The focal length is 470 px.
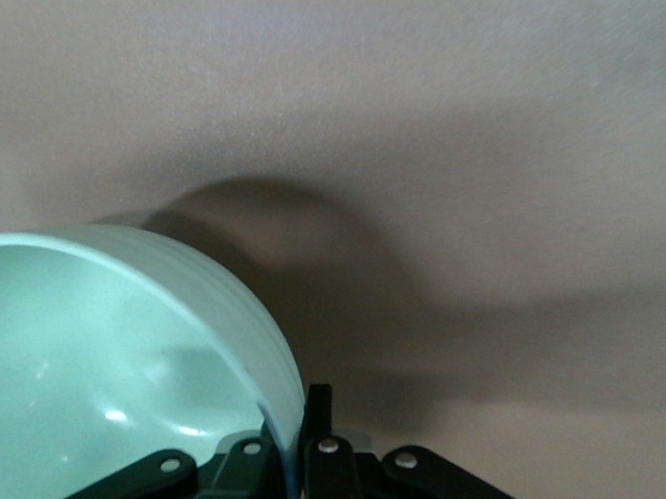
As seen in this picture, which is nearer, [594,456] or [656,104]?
[656,104]

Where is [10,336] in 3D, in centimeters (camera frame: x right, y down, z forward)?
(-11.4, 3.1, 16.5)

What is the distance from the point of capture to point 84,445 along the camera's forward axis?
18.0cm

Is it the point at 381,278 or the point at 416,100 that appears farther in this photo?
the point at 381,278

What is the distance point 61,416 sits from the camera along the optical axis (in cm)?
17.8

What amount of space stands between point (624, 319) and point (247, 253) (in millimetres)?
127

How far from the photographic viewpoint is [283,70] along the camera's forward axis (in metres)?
0.15

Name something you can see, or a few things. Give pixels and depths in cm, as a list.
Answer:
- green bowl (103, 358): 18.6 cm

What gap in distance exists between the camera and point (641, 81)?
0.12 m

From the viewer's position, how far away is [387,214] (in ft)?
0.50

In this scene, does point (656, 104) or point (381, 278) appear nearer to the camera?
point (656, 104)

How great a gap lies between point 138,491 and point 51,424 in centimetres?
9.9

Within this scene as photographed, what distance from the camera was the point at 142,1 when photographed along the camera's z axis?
0.15 meters

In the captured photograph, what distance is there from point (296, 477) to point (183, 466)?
2.9 cm

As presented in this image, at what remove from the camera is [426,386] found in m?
0.17

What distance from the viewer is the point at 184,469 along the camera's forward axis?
109 millimetres

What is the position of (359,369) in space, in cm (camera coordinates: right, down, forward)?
(1.0, 4.5, 17.7)
